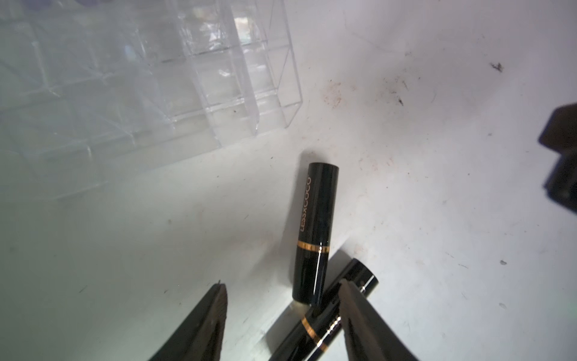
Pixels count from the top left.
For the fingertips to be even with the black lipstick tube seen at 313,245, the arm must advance 3 cm.
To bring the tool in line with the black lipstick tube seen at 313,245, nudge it right.
